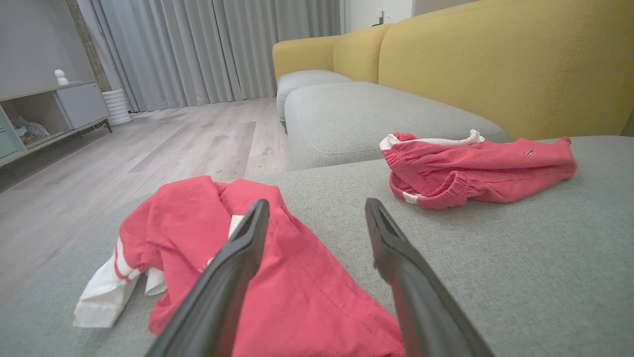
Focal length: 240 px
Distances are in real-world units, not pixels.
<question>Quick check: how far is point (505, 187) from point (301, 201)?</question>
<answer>~233 mm.</answer>
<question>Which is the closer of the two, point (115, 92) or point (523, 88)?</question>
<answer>Point (523, 88).</answer>
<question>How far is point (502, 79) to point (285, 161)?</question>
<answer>~1008 mm.</answer>
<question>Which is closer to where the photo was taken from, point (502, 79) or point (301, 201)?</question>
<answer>Point (301, 201).</answer>
